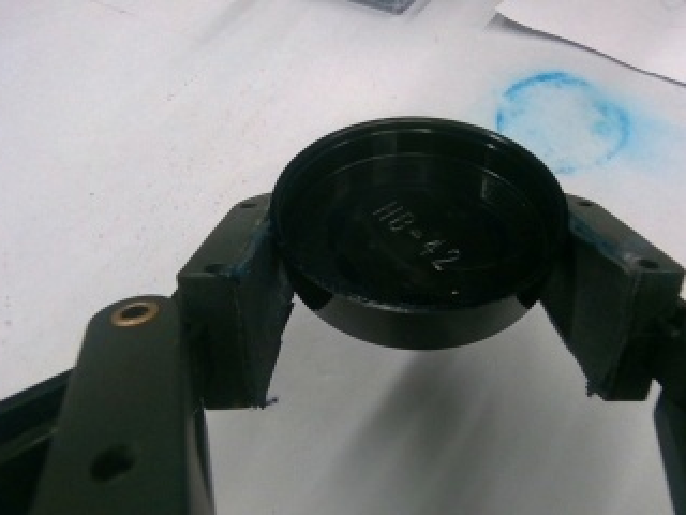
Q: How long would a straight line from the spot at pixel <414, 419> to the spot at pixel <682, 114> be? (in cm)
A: It's about 13.9 centimeters.
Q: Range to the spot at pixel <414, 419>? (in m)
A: It's about 0.125 meters away.
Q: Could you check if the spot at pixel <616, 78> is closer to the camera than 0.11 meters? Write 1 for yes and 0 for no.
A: 0
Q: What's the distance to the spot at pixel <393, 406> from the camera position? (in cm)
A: Close to 12.8 centimeters.
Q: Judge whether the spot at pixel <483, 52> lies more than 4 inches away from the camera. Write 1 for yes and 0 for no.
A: 1
